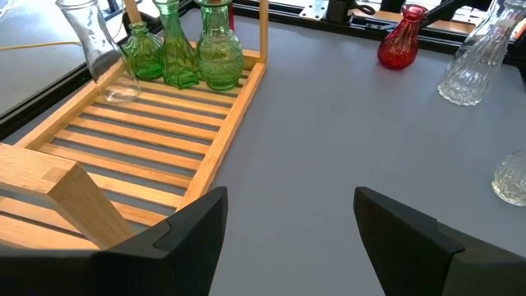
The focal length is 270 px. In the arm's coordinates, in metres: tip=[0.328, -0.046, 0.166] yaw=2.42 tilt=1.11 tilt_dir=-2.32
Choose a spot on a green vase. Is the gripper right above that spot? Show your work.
Green vase: pixel (143, 46)
Where the gripper would land: below the picture
Offset right in the picture ≈ -0.201 m
Offset up in the picture ≈ 0.352 m
Picture right, in the arm's axes = (cos(yaw), sin(yaw)) = (cos(2.42), sin(2.42)) = (-0.751, 0.661)
Picture up, in the arm's axes = (-sin(yaw), cos(yaw)) = (-0.661, -0.751)
Move = offset right · picture right + offset up · picture up = -0.201 · (-0.751, 0.661) + 0.352 · (-0.661, -0.751) = (-0.082, -0.397) m
New position = tip + move = (0.328, -0.046) + (-0.082, -0.397) = (0.246, -0.443) m
Length of the move = √((-0.082)² + (-0.397)²) = 0.405 m
Lined up (within 0.02 m)? 0.405 ≥ 0.02, so no
